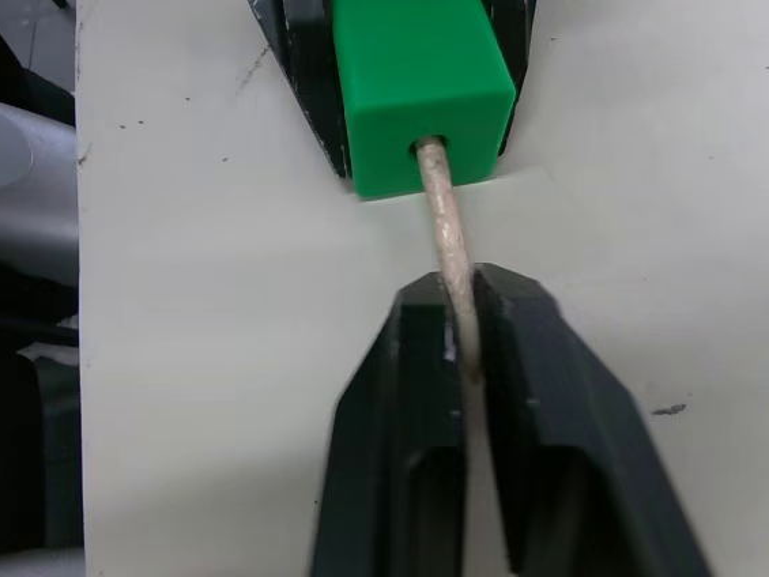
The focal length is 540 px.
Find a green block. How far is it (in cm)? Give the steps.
Position in the image: (419, 60)
Endpoints: (343, 95), (507, 73)
Apparent size = sqrt((507 - 343)**2 + (95 - 73)**2) = 165 px
Real size ~ 2.8 cm
Distance = focal length * real size / apparent size = 540 * 2.8 / 165 = 9.2 cm
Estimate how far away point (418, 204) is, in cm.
11.2
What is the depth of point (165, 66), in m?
0.129
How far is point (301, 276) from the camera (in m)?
0.105
